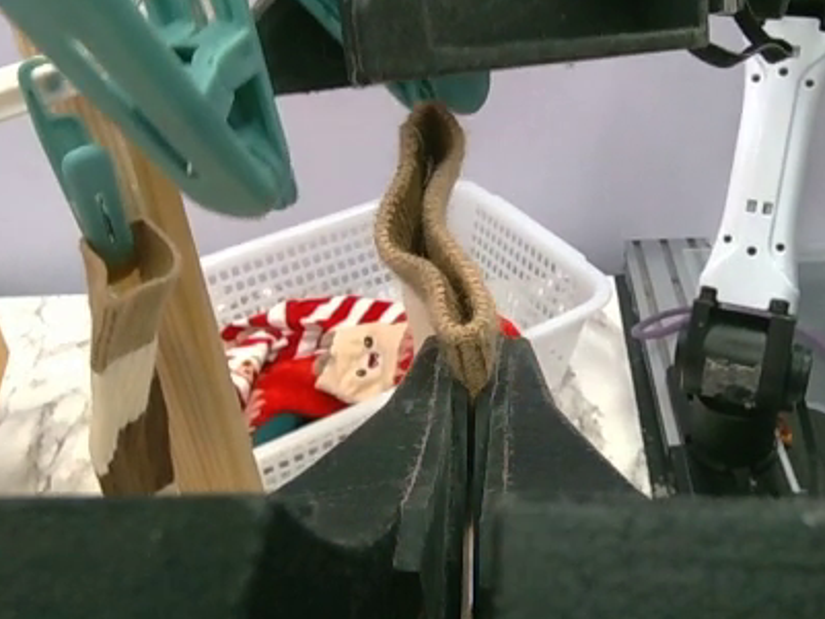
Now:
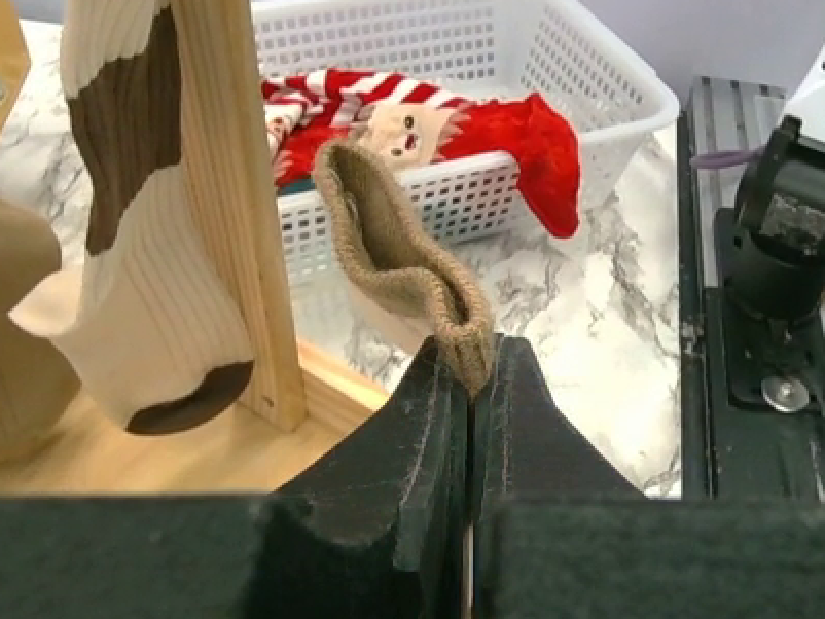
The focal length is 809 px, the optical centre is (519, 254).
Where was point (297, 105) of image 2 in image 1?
[262, 344]
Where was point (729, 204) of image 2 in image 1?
[677, 361]
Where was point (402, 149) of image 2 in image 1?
[365, 368]
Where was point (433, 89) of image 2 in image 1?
[386, 304]
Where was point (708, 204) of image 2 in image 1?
[659, 364]
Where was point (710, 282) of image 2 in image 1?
[673, 441]
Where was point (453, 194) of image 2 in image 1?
hidden
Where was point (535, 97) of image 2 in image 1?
hidden
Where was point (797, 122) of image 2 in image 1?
[713, 291]
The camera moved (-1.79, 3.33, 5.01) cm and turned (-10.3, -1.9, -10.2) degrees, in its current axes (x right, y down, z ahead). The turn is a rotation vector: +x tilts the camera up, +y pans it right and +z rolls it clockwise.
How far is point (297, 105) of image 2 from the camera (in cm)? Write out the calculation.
Match in image 1: (262, 344)
Lens distortion: small
Corrected for the turn = (262, 344) rotated by (10.3, 1.9, 10.2) degrees = (292, 155)
Shift in y = 155 − 105 = 50 px
Pixels from centre = 155 − 254 = -99 px
Depth = (focal length × move down − pixels from centre × move ahead) / shift = (809 × 3.33 − (-99) × 5.01) / 50 = (2693.97 − (-495.99)) / 50 = 3189.96 / 50 = 63.8 cm
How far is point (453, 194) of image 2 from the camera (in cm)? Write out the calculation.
Match in image 1: hidden, so can't triangulate
Depth by eye ≈ 54.3 cm
